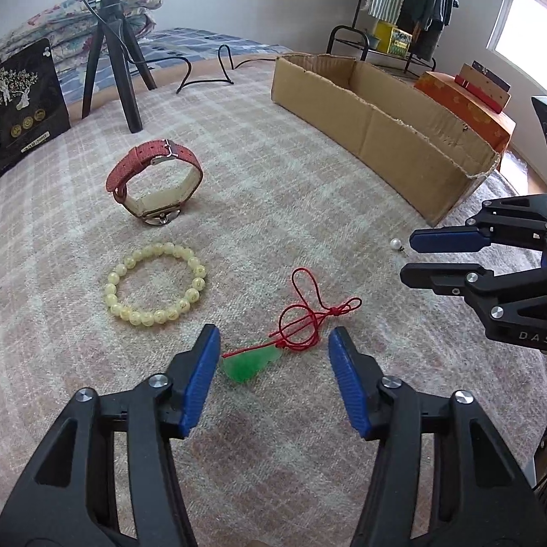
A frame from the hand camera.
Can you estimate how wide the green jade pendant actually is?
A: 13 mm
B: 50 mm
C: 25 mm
A
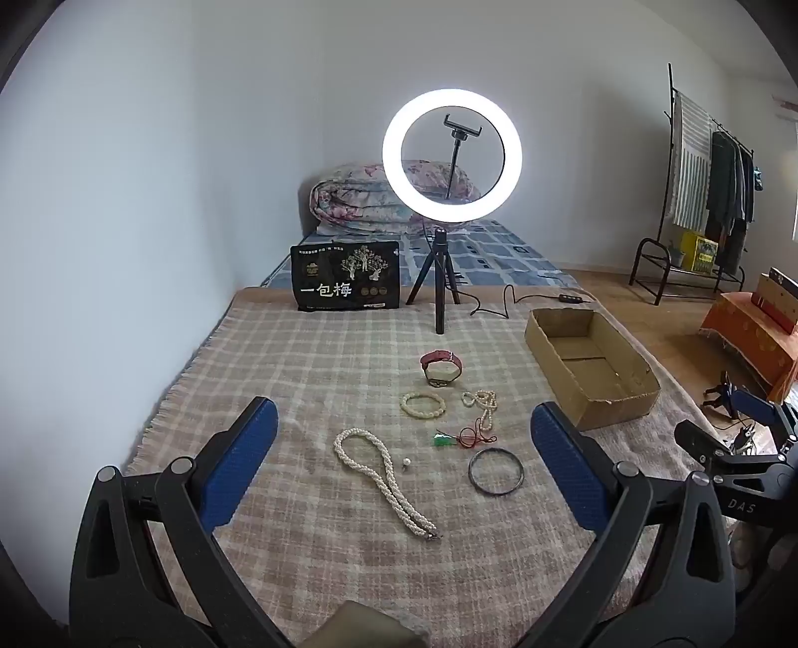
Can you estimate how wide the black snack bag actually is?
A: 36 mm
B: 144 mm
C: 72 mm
B
